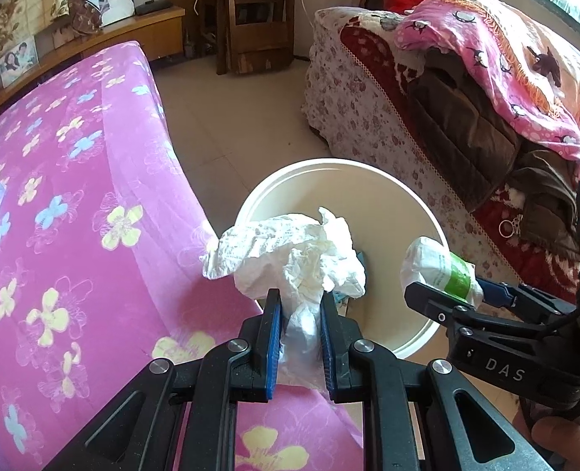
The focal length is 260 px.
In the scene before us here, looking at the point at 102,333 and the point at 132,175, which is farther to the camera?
the point at 132,175

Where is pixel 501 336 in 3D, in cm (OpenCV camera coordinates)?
(10.1, 4.9, 8.5)

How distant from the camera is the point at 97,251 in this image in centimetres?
14.6

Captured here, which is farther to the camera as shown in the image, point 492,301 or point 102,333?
point 492,301

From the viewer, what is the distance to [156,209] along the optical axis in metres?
0.17

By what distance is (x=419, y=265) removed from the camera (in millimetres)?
160

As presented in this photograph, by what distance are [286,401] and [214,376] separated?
0.08 metres

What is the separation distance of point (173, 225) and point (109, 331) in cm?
8.5

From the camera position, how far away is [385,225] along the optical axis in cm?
37.6

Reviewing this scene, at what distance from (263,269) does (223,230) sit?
58.8 centimetres

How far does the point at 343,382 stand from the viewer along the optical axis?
63 mm

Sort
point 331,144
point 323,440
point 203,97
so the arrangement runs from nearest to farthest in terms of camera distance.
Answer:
point 323,440 → point 331,144 → point 203,97

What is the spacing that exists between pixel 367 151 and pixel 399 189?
39.0 cm

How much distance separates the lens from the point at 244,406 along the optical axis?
0.11 m

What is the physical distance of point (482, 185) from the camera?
1.201 ft

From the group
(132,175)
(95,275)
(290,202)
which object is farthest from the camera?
(290,202)

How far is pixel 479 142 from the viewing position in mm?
349

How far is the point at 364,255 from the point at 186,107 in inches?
38.54

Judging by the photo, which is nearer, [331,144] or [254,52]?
[331,144]

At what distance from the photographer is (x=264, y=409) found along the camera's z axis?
0.376ft

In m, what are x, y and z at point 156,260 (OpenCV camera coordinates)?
(-0.087, 0.016, 0.150)

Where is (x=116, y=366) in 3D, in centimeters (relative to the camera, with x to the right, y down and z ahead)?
(-10.4, 7.7, 11.2)

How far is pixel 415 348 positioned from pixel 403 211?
0.20 metres
